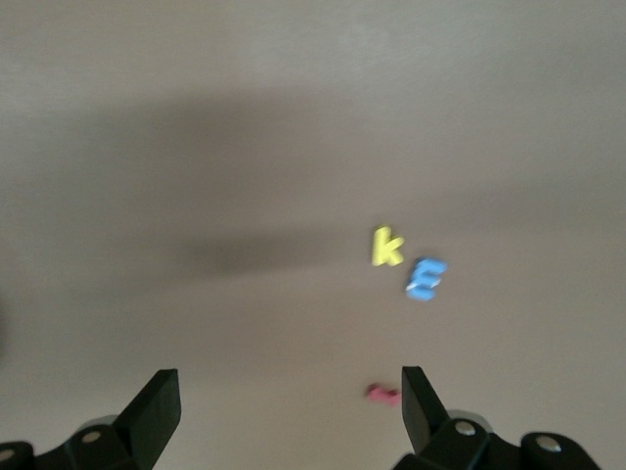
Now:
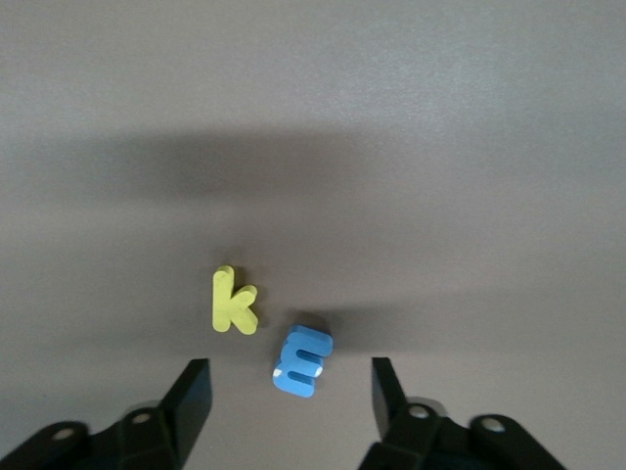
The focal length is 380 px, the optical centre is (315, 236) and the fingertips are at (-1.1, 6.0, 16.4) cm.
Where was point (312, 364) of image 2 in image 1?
[433, 280]
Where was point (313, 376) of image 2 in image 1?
[433, 287]
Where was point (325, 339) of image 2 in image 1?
[441, 264]
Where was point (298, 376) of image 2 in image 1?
[423, 288]
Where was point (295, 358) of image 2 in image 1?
[421, 277]
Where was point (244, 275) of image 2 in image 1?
[392, 229]
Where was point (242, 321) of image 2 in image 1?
[389, 258]
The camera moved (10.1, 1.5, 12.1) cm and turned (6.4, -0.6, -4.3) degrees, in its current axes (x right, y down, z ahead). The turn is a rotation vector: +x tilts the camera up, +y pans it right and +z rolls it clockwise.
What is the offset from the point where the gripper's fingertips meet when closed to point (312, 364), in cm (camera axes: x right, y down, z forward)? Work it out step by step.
In image 1: (433, 280)
Lens distortion: small
Without the rotation = (433, 280) rotated by (-6.4, 0.6, 4.3) degrees = (435, 333)
Disparity in x = 435 - 312 = 123 px
Pixels from centre = 435 - 315 = 120 px
Depth = (focal length * move right - pixels from centre * move ahead) / disparity = (380 * 10.1 - 120 * 12.1) / 123 = (3838 - 1452) / 123 = 2386 / 123 = 19.4 cm
Right of the camera = (x - centre x) * depth / focal length = (312 - 315) * 19.4 / 380 = -0.2 cm
Down from the camera = (y - centre y) * depth / focal length = (364 - 236) * 19.4 / 380 = 6.5 cm
From the fingertips = (right, down, depth) - fingertips = (-0.2, 6.5, 19.4) - (-1.1, 6.0, 16.4) = (0.9, 0.5, 3.0) cm
Between the fingers? no
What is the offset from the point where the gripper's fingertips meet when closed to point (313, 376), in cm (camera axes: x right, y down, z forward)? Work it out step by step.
In image 1: (433, 287)
Lens distortion: small
Without the rotation = (433, 287) rotated by (-6.4, 0.6, 4.3) degrees = (434, 340)
Disparity in x = 434 - 313 = 121 px
Pixels from centre = 434 - 315 = 119 px
Depth = (focal length * move right - pixels from centre * move ahead) / disparity = (380 * 10.1 - 119 * 12.1) / 121 = (3838 - 1439.9) / 121 = 2398.1 / 121 = 19.8 cm
Right of the camera = (x - centre x) * depth / focal length = (313 - 315) * 19.8 / 380 = -0.1 cm
Down from the camera = (y - centre y) * depth / focal length = (376 - 236) * 19.8 / 380 = 7.3 cm
From the fingertips = (right, down, depth) - fingertips = (-0.1, 7.3, 19.8) - (-1.1, 6.0, 16.4) = (1.0, 1.3, 3.4) cm
Between the fingers? no
